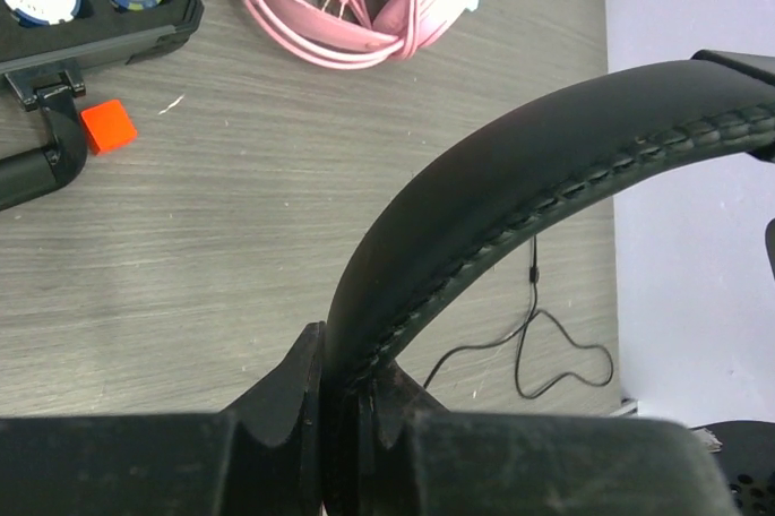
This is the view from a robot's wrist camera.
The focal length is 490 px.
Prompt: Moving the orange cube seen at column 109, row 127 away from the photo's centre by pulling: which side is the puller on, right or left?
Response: left

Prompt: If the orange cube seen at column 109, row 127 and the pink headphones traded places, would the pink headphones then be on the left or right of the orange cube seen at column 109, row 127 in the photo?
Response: left

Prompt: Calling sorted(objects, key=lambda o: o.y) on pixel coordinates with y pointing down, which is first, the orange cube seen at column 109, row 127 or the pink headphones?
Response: the pink headphones

